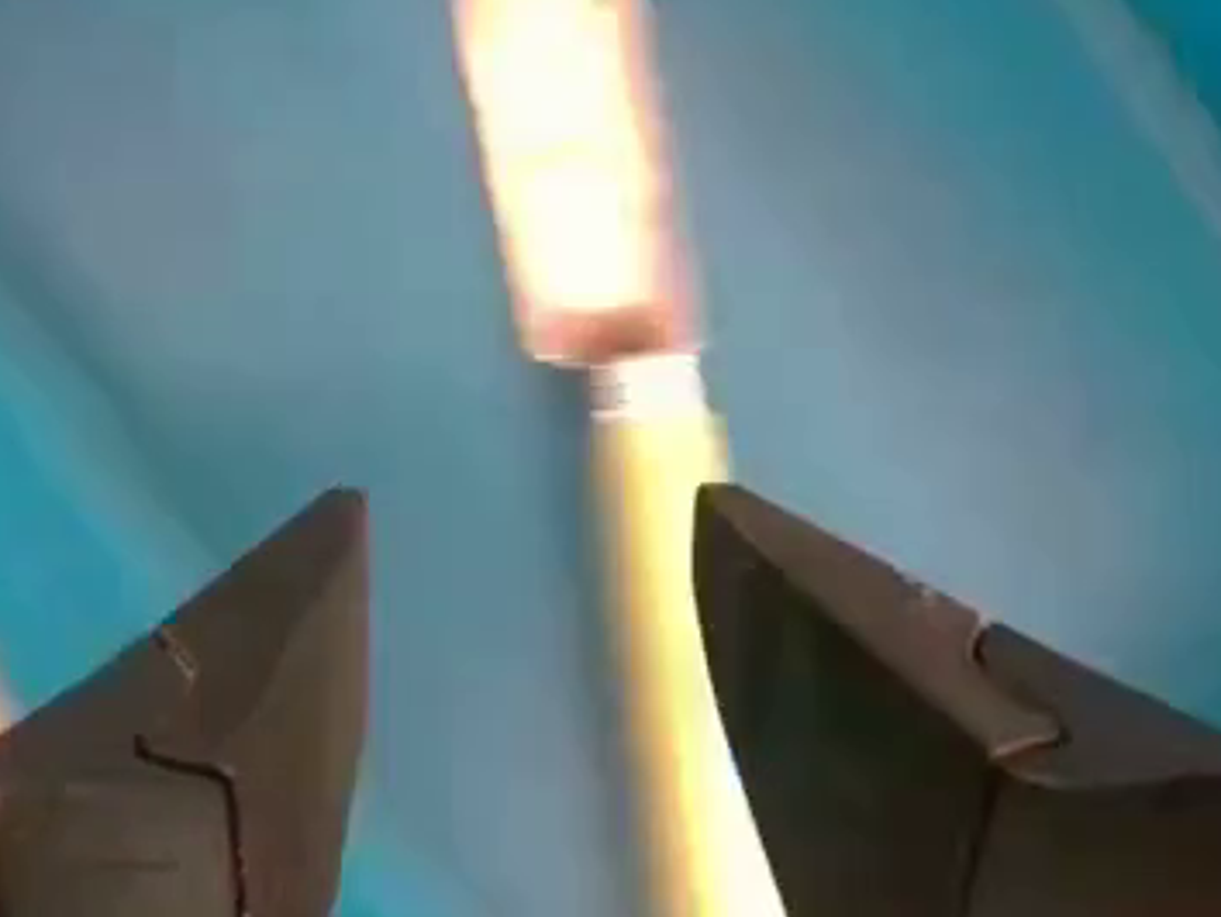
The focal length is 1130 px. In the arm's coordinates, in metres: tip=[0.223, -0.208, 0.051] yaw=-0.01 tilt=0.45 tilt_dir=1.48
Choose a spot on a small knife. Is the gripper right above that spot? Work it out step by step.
Small knife: at (553, 122)
Going straight down, the gripper lands at: (503, 516)
Offset right in the picture: about 0.007 m
Offset up in the picture: about 0.059 m
Picture right, in the arm's axes = (cos(yaw), sin(yaw)) = (cos(-0.01), sin(-0.01)) = (1.000, -0.010)
Picture up, in the arm's axes = (-sin(yaw), cos(yaw)) = (0.010, 1.000)
Move = offset right * picture right + offset up * picture up = 0.007 * (1.000, -0.010) + 0.059 * (0.010, 1.000) = (0.008, 0.059) m
Target = tip + move = (0.223, -0.208) + (0.008, 0.059) = (0.231, -0.149) m
Distance to move = sqrt(0.008^2 + 0.059^2) = 0.060 m
Lined up (within 0.02 m)? 0.060 >= 0.02, so no
